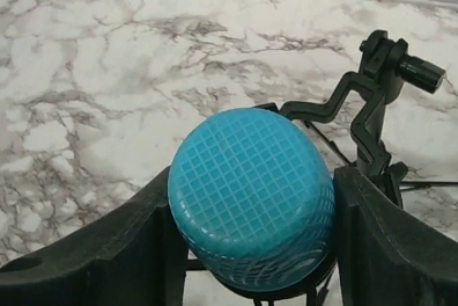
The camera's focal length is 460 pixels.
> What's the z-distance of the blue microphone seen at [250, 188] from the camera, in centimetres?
It's about 10.2 cm away.
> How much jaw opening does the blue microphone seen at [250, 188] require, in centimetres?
3.6 cm or so.
